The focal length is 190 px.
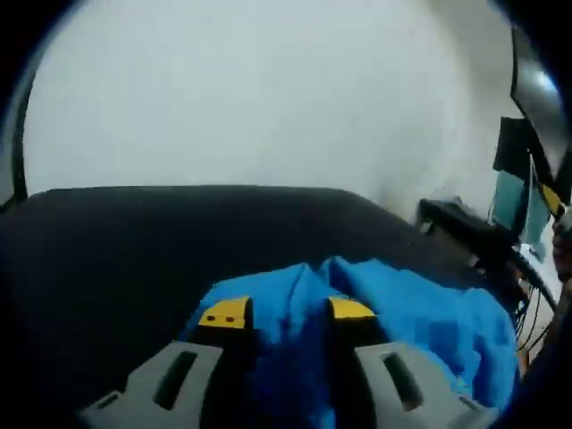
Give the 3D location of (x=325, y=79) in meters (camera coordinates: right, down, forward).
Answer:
(0.100, -0.383, 0.424)

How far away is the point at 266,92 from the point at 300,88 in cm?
9.4

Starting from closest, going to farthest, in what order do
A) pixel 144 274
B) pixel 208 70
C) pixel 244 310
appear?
pixel 244 310 → pixel 144 274 → pixel 208 70

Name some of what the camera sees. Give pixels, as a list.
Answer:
- blue cloth (402, 322)
- dark table (107, 241)

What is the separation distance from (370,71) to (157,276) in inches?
28.56

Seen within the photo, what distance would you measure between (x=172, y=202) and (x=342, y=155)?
0.493m

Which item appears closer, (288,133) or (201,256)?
(201,256)

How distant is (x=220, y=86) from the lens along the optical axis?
1.146ft

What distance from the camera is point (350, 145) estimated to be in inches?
21.73

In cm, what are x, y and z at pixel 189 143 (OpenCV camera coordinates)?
(-24.7, -17.6, 39.0)

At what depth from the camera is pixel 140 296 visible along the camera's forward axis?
0.119 metres

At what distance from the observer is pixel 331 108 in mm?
474

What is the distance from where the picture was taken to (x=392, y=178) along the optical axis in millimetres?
683

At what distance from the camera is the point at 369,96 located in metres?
0.486

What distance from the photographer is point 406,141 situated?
0.618 meters

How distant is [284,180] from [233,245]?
33.8 cm

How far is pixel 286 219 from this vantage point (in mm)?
328
